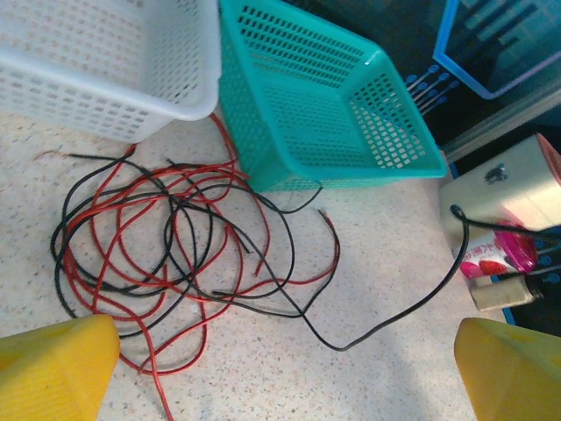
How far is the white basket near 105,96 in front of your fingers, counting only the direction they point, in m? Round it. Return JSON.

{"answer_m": 0.17}

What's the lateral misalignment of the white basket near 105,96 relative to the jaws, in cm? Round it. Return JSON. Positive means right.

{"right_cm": -13}

